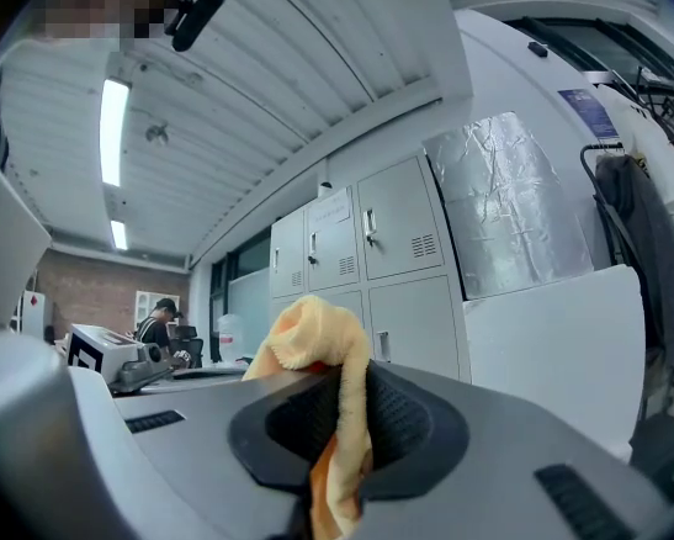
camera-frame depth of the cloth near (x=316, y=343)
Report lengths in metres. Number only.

0.09

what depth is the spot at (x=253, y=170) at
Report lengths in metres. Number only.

1.93

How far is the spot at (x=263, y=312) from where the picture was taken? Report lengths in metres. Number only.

2.45

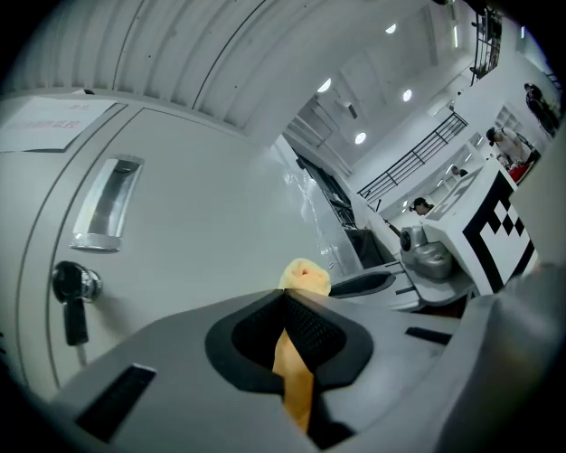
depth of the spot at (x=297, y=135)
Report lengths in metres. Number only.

3.74

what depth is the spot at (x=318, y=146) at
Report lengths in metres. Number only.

4.37

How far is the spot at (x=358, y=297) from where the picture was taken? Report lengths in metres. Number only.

0.09

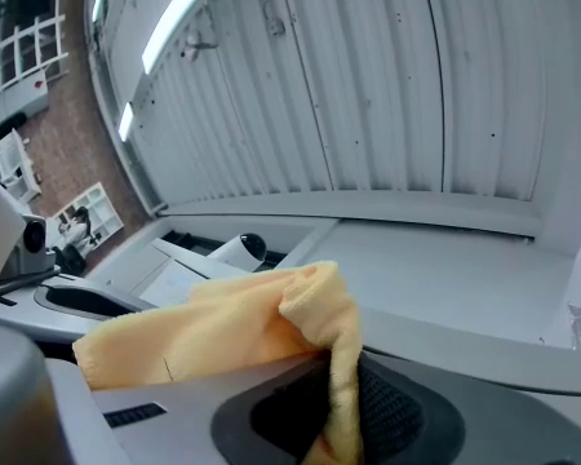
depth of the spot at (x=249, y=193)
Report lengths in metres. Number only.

2.08

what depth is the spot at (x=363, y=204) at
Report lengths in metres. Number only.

1.10

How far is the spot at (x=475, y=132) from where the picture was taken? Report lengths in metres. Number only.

0.64

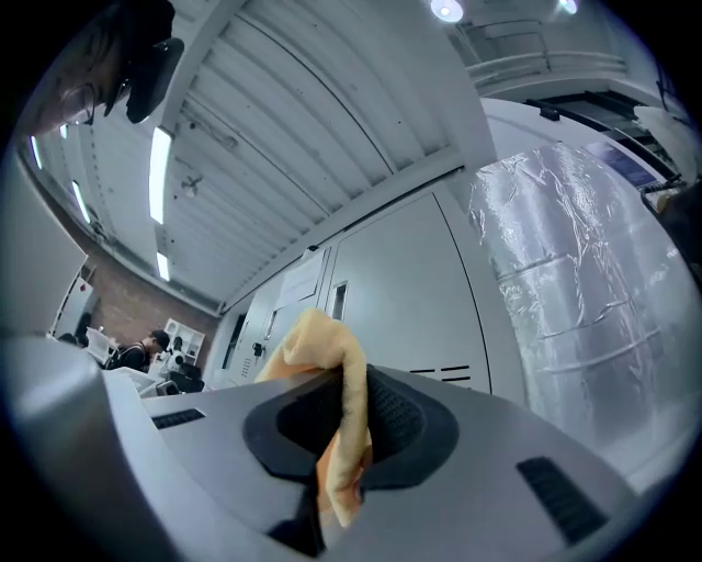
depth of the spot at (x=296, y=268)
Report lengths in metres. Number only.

0.56

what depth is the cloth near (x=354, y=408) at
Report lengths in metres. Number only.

0.09

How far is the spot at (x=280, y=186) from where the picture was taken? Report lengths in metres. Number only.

1.38

